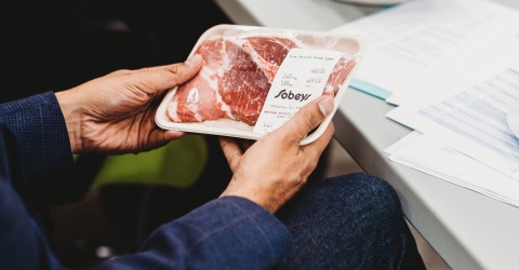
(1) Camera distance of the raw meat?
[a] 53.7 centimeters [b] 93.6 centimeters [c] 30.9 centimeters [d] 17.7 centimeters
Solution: b
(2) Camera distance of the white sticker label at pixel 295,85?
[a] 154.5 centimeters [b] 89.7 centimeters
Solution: b
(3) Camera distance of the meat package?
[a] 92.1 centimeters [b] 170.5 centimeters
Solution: a
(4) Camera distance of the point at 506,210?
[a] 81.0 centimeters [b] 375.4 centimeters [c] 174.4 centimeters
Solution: a
